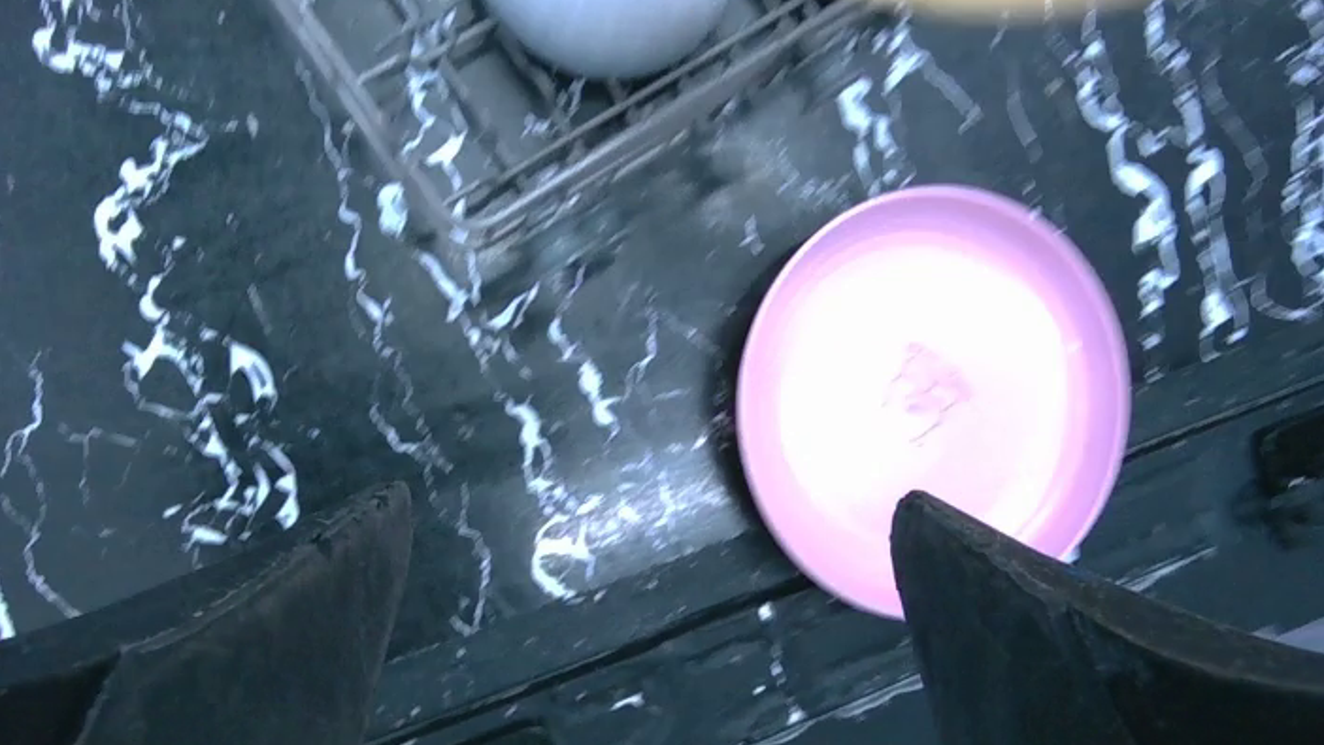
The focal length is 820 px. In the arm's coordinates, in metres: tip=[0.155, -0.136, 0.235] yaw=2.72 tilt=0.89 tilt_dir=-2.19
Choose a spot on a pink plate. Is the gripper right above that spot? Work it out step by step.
Pink plate: pixel (932, 381)
Where the gripper would land: (541, 442)
Gap right in the image ≈ 0.188 m
Gap up in the image ≈ 0.027 m
Image right, in the arm's axes = (cos(yaw), sin(yaw)) = (cos(2.72), sin(2.72)) = (-0.912, 0.409)
Image up, in the arm's axes = (-sin(yaw), cos(yaw)) = (-0.409, -0.912)
Move = gap right * image right + gap up * image up = 0.188 * (-0.912, 0.409) + 0.027 * (-0.409, -0.912) = (-0.182, 0.052) m
New position = tip + move = (0.155, -0.136) + (-0.182, 0.052) = (-0.027, -0.084) m
Distance to move = sqrt((-0.182)^2 + 0.052^2) = 0.189 m
Lined up (within 0.02 m)? 0.189 >= 0.02, so no
